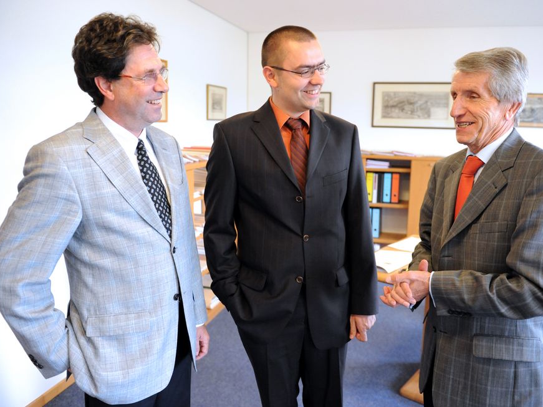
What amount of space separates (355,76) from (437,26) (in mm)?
1068

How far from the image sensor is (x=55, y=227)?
121 centimetres

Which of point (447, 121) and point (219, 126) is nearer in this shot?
point (219, 126)

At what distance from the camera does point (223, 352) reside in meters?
3.22

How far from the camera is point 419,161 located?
16.1 feet

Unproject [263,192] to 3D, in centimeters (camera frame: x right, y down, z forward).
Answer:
(-3, -4, 157)

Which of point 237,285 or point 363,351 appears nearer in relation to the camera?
point 237,285

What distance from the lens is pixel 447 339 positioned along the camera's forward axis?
1.37 metres

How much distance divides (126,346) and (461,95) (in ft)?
4.15

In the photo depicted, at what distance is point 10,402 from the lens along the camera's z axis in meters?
2.41

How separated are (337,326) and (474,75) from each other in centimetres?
96

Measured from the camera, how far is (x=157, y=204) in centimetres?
142

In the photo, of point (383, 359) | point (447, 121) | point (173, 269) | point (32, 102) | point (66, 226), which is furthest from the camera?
point (447, 121)

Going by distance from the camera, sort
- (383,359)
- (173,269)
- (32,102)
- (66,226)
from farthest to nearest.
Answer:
(383,359)
(32,102)
(173,269)
(66,226)

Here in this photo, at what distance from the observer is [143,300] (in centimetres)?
135

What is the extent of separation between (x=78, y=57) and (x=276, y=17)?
368cm

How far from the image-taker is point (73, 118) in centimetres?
276

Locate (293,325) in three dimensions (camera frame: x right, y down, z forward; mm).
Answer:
(82, 440, 1613)

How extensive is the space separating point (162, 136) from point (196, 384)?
1.83 m

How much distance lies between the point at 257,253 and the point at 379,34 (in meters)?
4.47

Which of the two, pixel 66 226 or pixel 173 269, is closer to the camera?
pixel 66 226

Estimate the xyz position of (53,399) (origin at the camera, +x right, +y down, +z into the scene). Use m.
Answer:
(-1.28, 1.15, 2.66)

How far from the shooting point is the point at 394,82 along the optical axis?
5296mm
